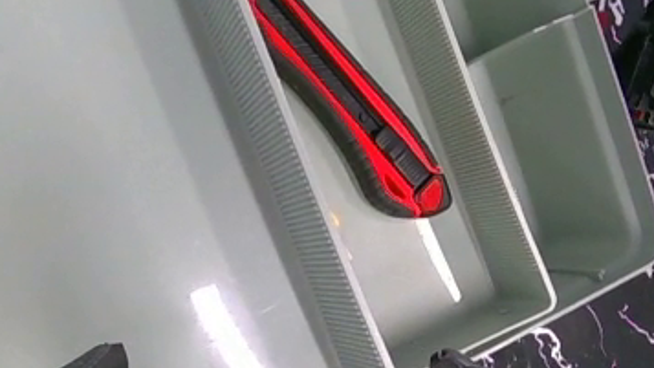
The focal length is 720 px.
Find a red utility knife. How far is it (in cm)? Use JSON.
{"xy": [339, 88], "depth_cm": 34.7}
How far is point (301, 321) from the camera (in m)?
0.285
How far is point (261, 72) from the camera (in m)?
0.242
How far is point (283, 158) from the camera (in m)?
0.255
